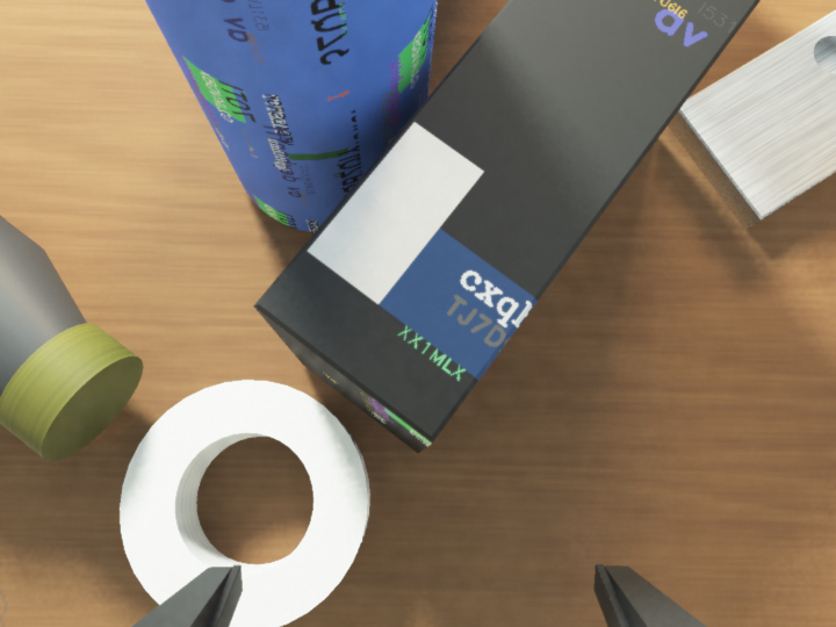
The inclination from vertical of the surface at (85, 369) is 61°.
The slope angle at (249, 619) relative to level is 0°.
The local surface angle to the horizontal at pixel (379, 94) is 90°.
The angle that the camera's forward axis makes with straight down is 12°.
